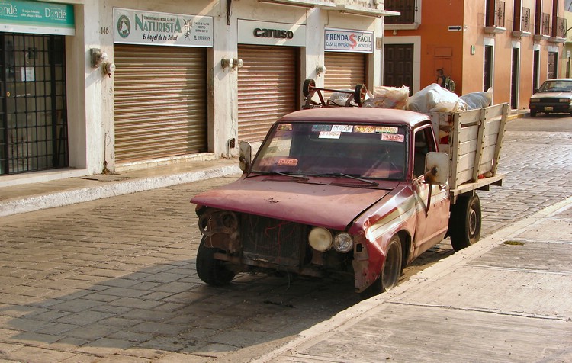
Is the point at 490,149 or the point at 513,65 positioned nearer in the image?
the point at 490,149

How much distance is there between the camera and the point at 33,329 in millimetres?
6254

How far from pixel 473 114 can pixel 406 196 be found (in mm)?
2346

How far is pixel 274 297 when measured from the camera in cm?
728

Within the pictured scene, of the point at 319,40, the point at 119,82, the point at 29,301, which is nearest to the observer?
the point at 29,301

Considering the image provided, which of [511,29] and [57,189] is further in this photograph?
[511,29]

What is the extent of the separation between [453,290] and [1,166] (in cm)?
848

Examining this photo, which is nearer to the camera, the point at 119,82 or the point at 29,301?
the point at 29,301

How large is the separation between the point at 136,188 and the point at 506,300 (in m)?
8.21

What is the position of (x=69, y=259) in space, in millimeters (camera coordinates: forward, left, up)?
(8641, 2205, -795)

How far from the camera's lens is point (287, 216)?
6.56 meters

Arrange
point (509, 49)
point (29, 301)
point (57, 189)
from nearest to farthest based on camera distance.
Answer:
point (29, 301)
point (57, 189)
point (509, 49)

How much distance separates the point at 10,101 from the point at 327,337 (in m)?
9.02

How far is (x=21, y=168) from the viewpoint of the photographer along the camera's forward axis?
1342cm

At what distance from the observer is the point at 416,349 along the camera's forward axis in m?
5.34

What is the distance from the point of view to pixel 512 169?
16562mm

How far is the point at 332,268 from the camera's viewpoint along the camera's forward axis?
676 cm

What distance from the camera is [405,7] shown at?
3353 centimetres

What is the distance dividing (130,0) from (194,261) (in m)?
7.71

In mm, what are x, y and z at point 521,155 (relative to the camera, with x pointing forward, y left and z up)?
(19172, -5306, 576)

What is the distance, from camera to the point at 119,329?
628cm

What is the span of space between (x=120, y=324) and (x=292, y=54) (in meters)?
14.7

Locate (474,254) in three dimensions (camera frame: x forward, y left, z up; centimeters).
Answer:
(838, -186, -72)
